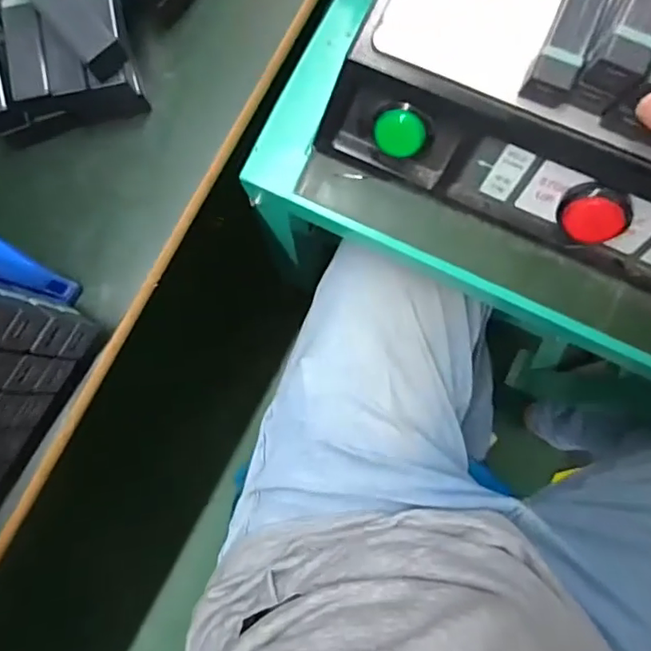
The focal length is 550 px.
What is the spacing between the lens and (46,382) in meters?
0.344

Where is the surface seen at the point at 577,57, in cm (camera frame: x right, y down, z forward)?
(14.6, -15.7, 32.2)

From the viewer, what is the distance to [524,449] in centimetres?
107.8

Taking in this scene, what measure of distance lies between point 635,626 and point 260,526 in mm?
312

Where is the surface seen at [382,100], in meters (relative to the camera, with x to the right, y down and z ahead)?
(0.040, -0.160, 0.382)

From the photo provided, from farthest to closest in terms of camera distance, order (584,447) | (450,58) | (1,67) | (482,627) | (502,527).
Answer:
(584,447) > (502,527) > (450,58) > (482,627) > (1,67)

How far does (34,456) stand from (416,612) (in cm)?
28.2

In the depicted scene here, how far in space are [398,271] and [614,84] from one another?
218 millimetres

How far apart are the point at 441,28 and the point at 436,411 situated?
0.332 meters

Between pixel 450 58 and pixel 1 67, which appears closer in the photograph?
pixel 1 67

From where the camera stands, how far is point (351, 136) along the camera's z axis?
0.412 metres

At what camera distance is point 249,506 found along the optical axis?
542mm

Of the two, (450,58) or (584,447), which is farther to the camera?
(584,447)

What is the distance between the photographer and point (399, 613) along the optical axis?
0.389 meters

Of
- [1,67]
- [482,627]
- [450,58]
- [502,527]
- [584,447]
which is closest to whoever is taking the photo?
[1,67]

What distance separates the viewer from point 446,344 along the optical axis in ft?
1.736

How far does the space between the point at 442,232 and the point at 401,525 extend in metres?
0.246

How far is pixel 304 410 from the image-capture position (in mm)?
508

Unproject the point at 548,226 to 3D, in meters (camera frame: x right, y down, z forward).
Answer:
(0.159, -0.073, 0.409)

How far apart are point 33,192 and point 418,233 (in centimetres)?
29.9

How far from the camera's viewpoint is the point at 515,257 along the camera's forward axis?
433 mm

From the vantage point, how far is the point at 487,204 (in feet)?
1.360

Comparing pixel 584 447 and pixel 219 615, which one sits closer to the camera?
pixel 219 615
